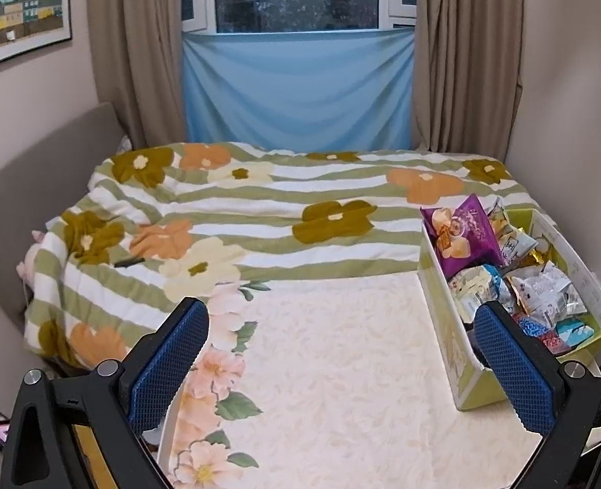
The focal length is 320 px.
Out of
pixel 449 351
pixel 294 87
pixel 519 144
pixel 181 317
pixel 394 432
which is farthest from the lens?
pixel 294 87

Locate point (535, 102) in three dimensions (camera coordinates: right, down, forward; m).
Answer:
(1.051, -0.629, 1.032)

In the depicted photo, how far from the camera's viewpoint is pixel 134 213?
3.501 ft

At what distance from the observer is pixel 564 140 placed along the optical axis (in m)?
0.886

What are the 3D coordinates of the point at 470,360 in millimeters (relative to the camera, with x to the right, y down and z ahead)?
(190, 139, 311)

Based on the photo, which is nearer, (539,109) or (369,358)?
(369,358)

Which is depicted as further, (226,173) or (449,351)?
(226,173)

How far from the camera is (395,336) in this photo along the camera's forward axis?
1.566 feet

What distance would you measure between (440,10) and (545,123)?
27.40 inches

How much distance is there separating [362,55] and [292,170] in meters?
0.726

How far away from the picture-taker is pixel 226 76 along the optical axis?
146.7 cm

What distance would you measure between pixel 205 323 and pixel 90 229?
3.640ft

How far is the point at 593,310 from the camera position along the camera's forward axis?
0.320 metres

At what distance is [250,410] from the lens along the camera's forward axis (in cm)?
40.3

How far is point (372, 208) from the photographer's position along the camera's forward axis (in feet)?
3.442

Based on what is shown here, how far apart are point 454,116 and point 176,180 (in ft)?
4.466

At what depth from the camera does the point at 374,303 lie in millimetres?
538

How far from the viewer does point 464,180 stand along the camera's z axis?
109.5 centimetres

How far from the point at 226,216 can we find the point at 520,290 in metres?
0.941

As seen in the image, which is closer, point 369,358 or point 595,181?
point 369,358

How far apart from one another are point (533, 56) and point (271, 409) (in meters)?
1.627

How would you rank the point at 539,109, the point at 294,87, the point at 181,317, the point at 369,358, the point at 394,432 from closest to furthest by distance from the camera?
the point at 181,317 < the point at 394,432 < the point at 369,358 < the point at 539,109 < the point at 294,87

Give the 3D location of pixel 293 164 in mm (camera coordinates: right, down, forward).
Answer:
(-32, -340, 1326)
